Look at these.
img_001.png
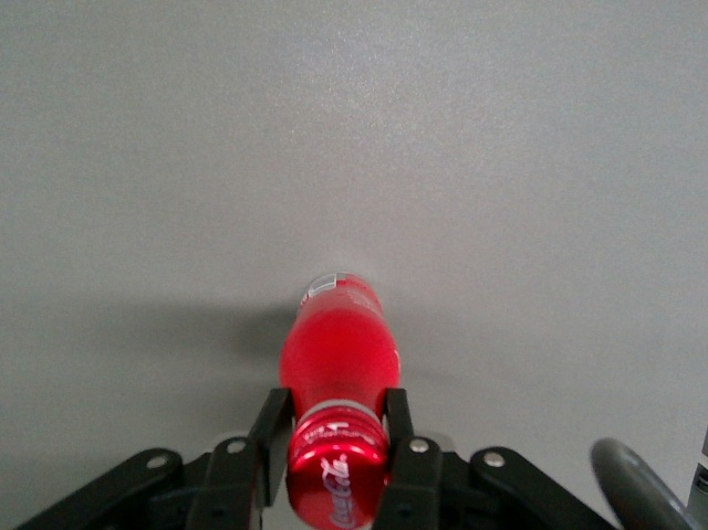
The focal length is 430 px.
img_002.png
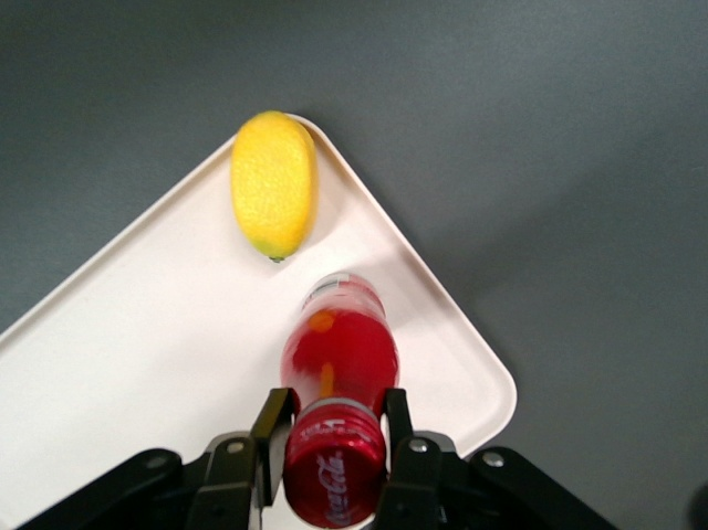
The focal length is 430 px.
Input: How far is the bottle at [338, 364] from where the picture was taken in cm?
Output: 15.4
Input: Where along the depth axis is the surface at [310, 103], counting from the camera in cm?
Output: 26.4
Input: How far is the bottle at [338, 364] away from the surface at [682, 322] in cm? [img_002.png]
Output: 27.3
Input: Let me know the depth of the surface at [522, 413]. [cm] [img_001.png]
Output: 30.4
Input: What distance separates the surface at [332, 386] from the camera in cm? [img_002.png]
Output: 14.3
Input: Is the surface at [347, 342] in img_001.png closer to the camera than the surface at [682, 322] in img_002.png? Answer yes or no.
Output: Yes
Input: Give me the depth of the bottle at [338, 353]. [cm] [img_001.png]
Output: 15.4
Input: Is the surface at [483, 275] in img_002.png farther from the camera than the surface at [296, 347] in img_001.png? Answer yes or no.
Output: Yes
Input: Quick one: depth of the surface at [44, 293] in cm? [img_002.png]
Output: 27.9
